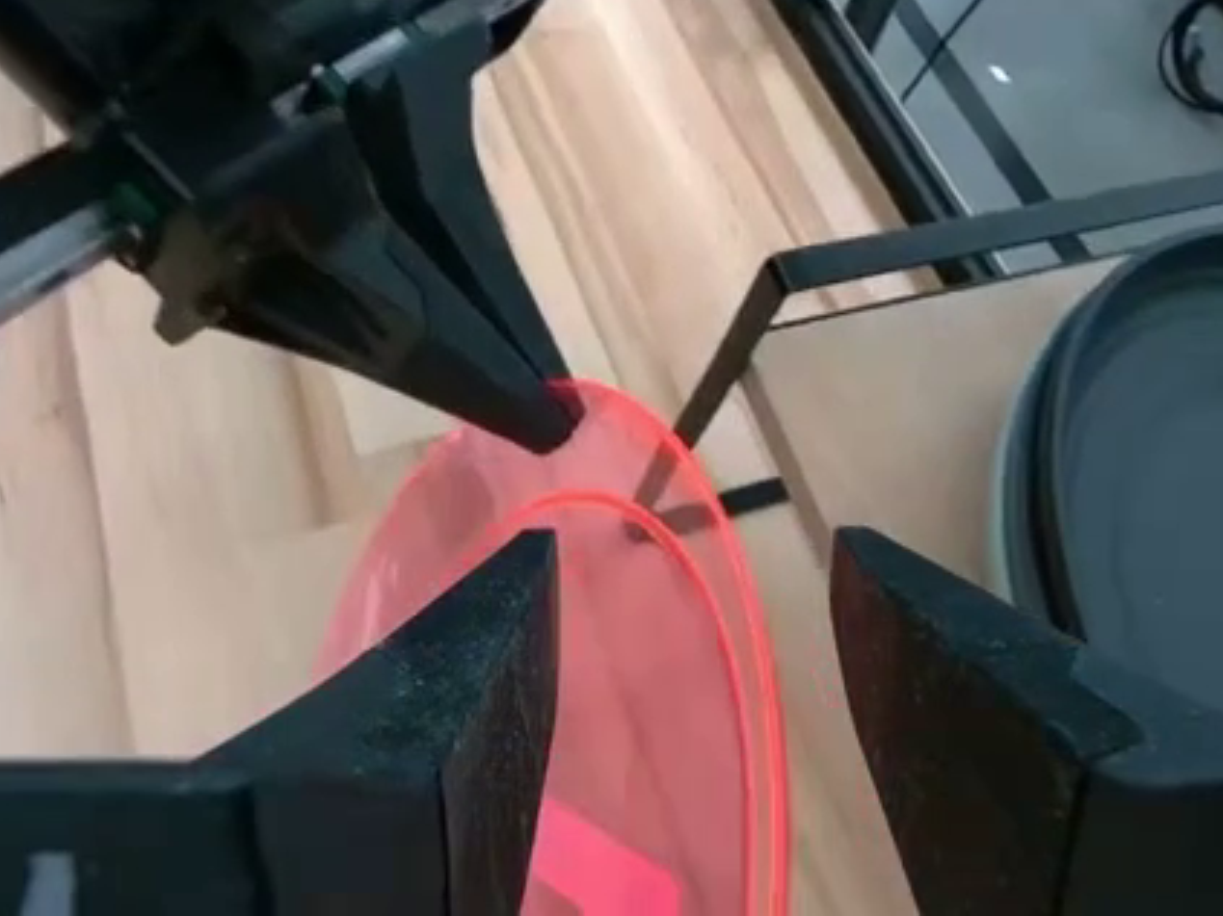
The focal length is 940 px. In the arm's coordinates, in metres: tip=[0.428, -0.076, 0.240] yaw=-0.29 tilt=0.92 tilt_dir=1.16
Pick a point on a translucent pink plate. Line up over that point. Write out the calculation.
Translucent pink plate: pixel (660, 839)
Going straight down, the gripper lands at: (615, 700)
Gap right in the picture ≈ 0.006 m
Gap up in the picture ≈ -0.022 m
Picture right, in the arm's axes = (cos(yaw), sin(yaw)) = (cos(-0.29), sin(-0.29)) = (0.958, -0.286)
Picture up, in the arm's axes = (-sin(yaw), cos(yaw)) = (0.286, 0.958)
Move = gap right * picture right + gap up * picture up = 0.006 * (0.958, -0.286) + (-0.022) * (0.286, 0.958) = (-0.001, -0.023) m
Goal = tip + move = (0.428, -0.076) + (-0.001, -0.023) = (0.427, -0.099) m
Distance to move = sqrt((-0.001)^2 + (-0.023)^2) = 0.023 m
Lined up to begin with (within 0.02 m)? 0.023 >= 0.02, so no
